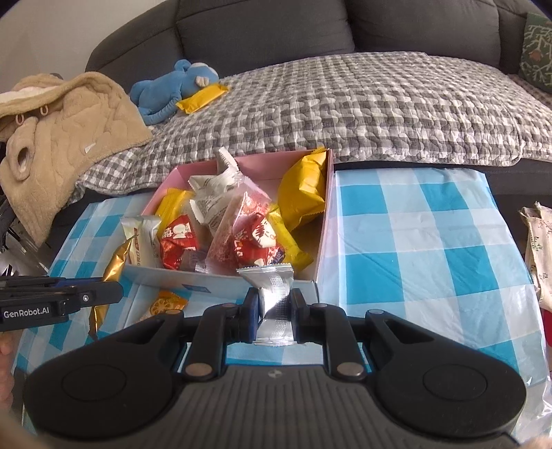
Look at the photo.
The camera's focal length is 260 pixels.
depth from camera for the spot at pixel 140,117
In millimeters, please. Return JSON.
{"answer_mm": 595}
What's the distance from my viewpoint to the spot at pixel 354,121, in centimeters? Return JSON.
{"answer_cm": 33.7}
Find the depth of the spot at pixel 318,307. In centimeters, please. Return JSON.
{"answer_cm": 10.0}
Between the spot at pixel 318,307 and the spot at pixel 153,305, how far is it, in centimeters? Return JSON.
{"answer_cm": 23.5}
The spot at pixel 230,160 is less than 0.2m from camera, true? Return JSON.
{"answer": false}
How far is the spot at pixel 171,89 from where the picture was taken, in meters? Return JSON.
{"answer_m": 0.599}
